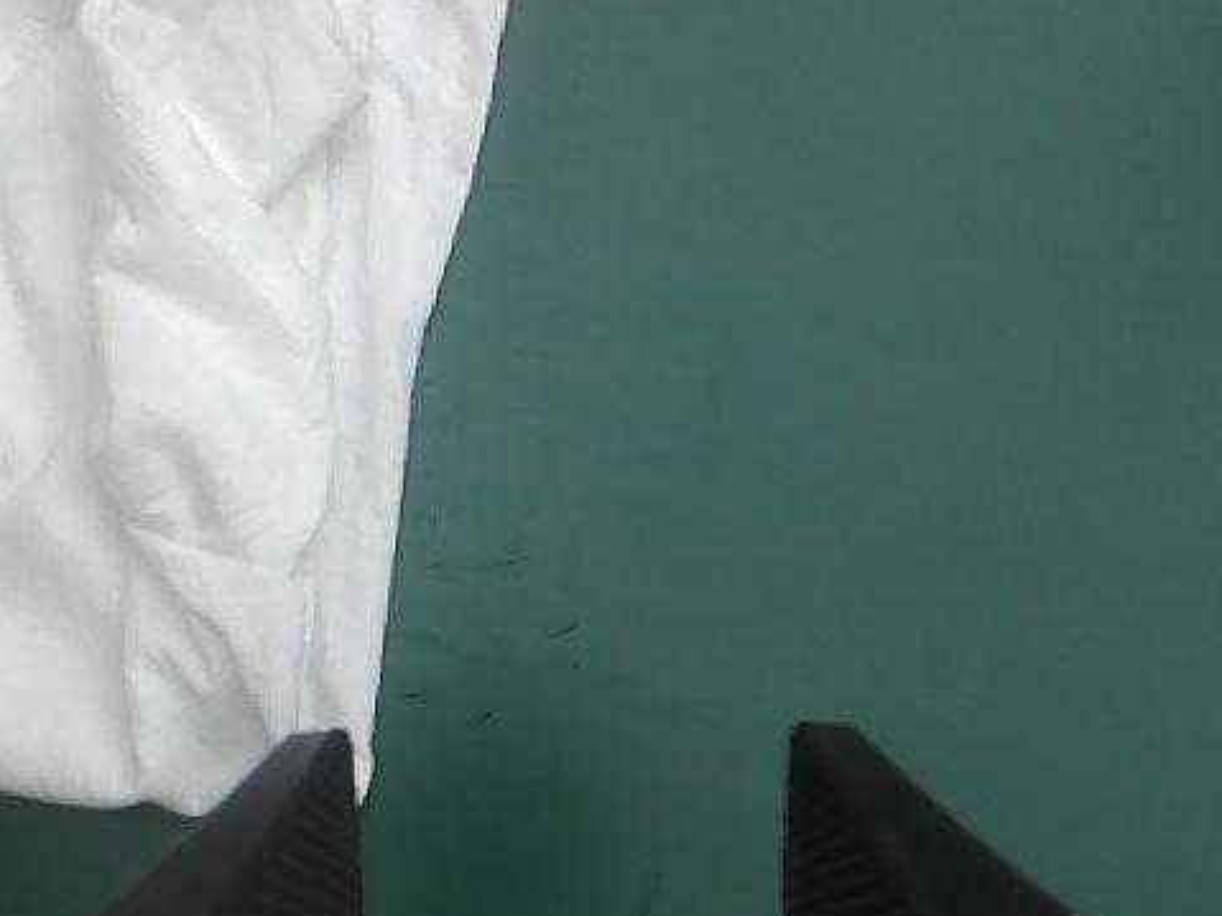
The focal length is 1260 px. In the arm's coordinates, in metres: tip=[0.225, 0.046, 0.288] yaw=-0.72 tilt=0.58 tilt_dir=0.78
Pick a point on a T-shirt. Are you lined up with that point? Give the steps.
T-shirt: pixel (98, 207)
Going straight down, the gripper lands at: (509, 782)
Error right in the picture ≈ -0.112 m
Error up in the picture ≈ 0.146 m
Picture right, in the arm's axes = (cos(yaw), sin(yaw)) = (cos(-0.72), sin(-0.72)) = (0.752, -0.659)
Picture up, in the arm's axes = (-sin(yaw), cos(yaw)) = (0.659, 0.752)
Move = error right × picture right + error up × picture up = -0.112 × (0.752, -0.659) + 0.146 × (0.659, 0.752) = (0.012, 0.184) m
Target = tip + move = (0.225, 0.046) + (0.012, 0.184) = (0.237, 0.230) m
Length of the move = √(0.012² + 0.184²) = 0.184 m
Lined up (within 0.02 m)? 0.184 ≥ 0.02, so no
